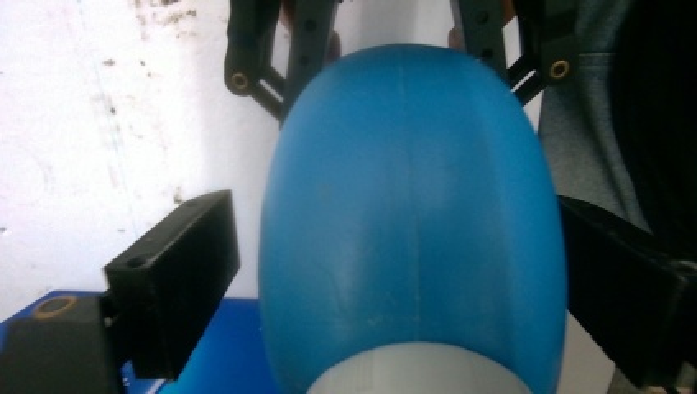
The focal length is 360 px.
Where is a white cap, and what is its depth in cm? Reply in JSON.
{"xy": [411, 378], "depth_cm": 5.2}
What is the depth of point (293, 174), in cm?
6.8
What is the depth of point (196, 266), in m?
0.079
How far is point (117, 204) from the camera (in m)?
0.271
